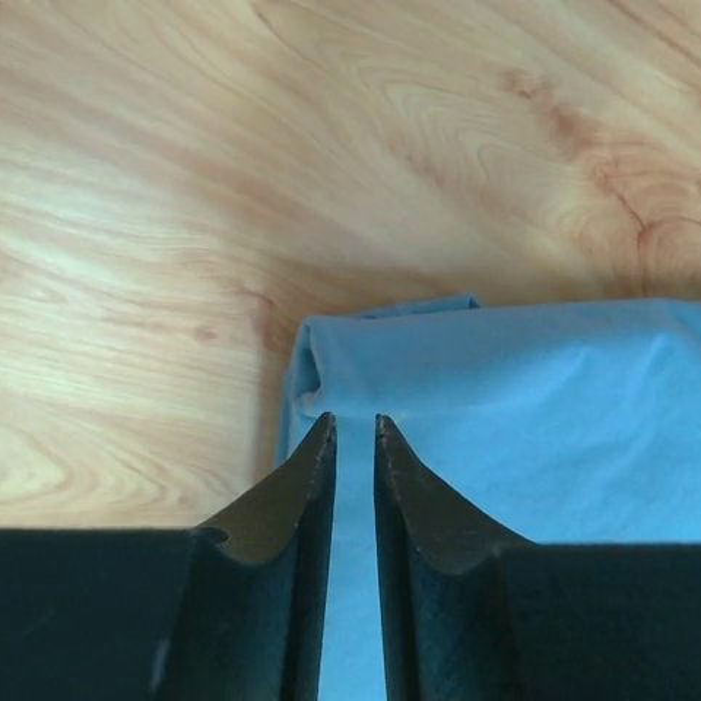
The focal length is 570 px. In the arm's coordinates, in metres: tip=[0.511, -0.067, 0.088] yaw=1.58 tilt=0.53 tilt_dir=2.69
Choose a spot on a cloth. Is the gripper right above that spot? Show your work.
Cloth: pixel (638, 419)
Where the gripper would land: (336, 396)
Gap right in the picture ≈ 0.132 m
Gap up in the picture ≈ -0.037 m
Picture right, in the arm's axes = (cos(yaw), sin(yaw)) = (cos(1.58), sin(1.58)) = (-0.009, 1.000)
Picture up, in the arm's axes = (-sin(yaw), cos(yaw)) = (-1.000, -0.009)
Move = gap right * picture right + gap up * picture up = 0.132 * (-0.009, 1.000) + (-0.037) * (-1.000, -0.009) = (0.036, 0.132) m
New position = tip + move = (0.511, -0.067) + (0.036, 0.132) = (0.547, 0.065) m
Length of the move = sqrt(0.036^2 + 0.132^2) = 0.137 m
Lined up (within 0.02 m)? 0.137 >= 0.02, so no
